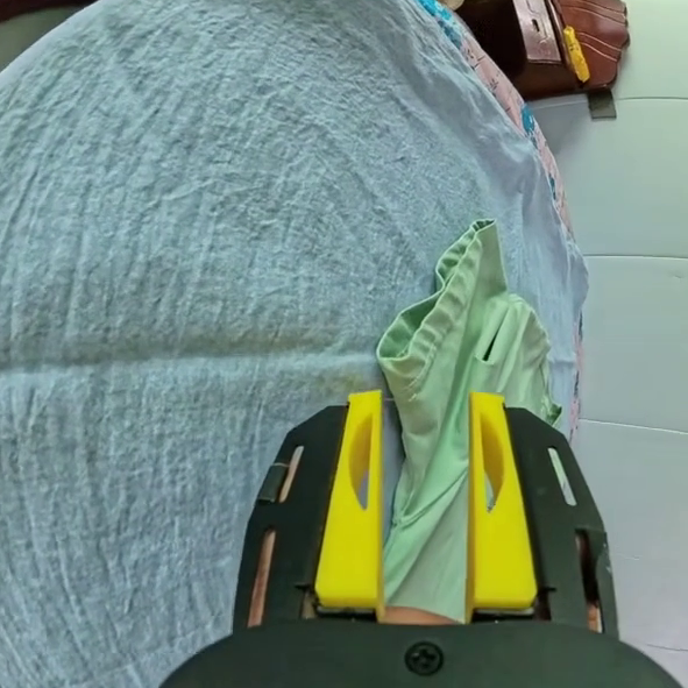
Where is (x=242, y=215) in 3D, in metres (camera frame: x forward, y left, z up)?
(0.166, 0.054, 0.066)

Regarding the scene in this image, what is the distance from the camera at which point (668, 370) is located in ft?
2.829

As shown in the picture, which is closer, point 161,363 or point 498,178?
point 161,363

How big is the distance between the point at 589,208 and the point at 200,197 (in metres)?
1.439

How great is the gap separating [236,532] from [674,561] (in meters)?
1.911

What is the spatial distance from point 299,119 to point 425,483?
287 millimetres

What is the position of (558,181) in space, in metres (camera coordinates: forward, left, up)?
(0.712, -0.536, 0.470)

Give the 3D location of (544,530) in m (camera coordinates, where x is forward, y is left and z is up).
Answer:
(0.058, -0.045, -0.043)

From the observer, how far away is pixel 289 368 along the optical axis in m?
0.187

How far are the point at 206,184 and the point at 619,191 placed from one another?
1.462 metres

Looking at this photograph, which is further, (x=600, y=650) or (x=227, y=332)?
(x=227, y=332)

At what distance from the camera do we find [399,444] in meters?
0.244

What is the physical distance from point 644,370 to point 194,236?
148.3 cm

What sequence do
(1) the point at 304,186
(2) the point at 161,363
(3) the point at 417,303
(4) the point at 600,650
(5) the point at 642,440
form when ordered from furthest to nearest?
(5) the point at 642,440, (3) the point at 417,303, (1) the point at 304,186, (2) the point at 161,363, (4) the point at 600,650

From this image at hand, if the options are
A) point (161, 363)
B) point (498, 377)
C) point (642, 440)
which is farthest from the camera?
point (642, 440)

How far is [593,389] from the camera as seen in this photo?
1108 mm

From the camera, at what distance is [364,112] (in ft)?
0.728

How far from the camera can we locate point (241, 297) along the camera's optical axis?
166 mm

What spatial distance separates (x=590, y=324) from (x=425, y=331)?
1249 millimetres

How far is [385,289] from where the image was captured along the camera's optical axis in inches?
9.69

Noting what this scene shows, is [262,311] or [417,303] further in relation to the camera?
[417,303]

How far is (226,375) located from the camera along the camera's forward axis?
0.161 metres

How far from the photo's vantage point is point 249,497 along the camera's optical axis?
0.163 m
